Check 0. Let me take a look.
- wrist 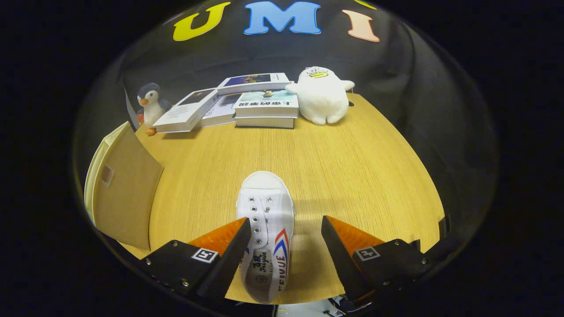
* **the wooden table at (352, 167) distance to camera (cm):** 29.0
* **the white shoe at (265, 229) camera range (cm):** 16.7
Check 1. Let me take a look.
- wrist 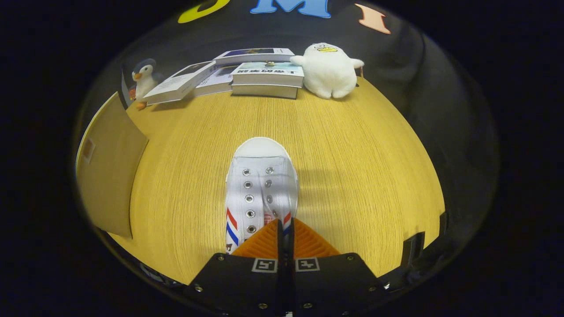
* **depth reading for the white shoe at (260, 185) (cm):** 15.4
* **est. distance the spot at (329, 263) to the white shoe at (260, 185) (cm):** 11.3
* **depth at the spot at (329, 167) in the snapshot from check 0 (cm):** 29.1
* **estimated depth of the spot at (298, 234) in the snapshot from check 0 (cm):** 20.8
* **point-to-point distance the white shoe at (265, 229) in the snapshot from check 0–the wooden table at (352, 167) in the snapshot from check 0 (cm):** 22.6
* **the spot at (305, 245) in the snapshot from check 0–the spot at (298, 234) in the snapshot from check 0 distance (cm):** 2.6
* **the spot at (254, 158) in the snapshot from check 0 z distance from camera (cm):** 31.0
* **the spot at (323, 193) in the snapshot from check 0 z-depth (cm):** 25.3
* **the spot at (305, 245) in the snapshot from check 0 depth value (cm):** 19.5
